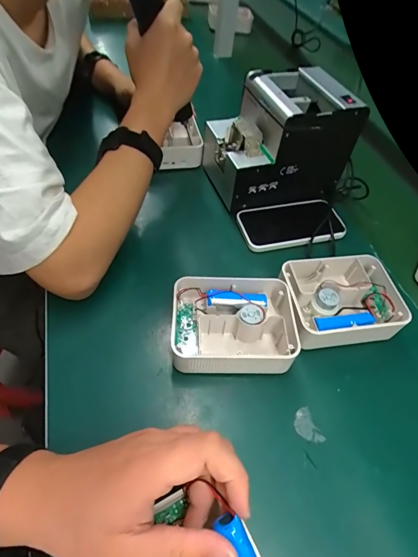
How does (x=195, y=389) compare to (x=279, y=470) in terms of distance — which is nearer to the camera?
(x=279, y=470)

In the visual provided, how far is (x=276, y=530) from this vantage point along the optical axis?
0.287 m

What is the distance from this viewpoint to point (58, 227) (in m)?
0.334

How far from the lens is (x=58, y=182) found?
13.85 inches

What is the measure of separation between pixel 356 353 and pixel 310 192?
10.17 inches

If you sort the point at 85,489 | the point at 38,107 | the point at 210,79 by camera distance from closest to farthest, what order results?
the point at 85,489
the point at 38,107
the point at 210,79

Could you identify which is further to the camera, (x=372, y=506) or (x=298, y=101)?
(x=298, y=101)

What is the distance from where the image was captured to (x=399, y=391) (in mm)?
363

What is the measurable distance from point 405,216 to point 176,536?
557 mm

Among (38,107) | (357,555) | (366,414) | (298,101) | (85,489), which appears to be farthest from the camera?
(38,107)

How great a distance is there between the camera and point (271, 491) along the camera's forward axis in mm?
303

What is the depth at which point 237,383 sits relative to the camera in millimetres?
352

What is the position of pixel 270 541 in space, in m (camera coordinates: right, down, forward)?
(0.050, 0.214, 0.281)

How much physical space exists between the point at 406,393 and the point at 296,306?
14.4cm

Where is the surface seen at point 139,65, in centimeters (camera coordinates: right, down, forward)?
(-8.8, -27.0, 44.0)

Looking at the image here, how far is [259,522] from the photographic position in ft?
0.946

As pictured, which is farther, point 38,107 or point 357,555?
point 38,107

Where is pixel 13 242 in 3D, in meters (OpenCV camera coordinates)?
(-0.183, -0.034, 0.323)

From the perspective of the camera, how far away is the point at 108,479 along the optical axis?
8.34 inches

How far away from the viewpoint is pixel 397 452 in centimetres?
33.0

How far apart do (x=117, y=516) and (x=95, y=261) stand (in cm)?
23.6

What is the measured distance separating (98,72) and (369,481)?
2.450 ft

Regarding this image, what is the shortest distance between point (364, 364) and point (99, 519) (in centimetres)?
29.5
